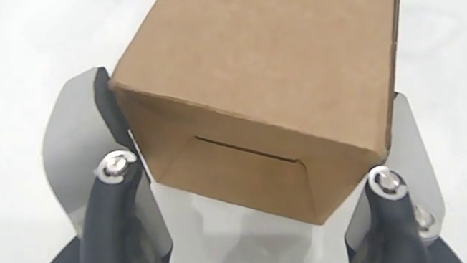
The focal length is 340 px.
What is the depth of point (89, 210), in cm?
7.8
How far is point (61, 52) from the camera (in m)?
0.204
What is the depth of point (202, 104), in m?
0.092
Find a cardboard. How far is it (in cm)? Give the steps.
Position in the image: (252, 86)
Edge pixels: (128, 47), (392, 94)
Size in the image = √((392 - 128)² + (94 - 47)²) = 268 px
Physical size ≈ 8.1 cm
Distance from the camera = focal length · physical size / size in the image = 340 · 8.1 / 268 = 10.3 cm
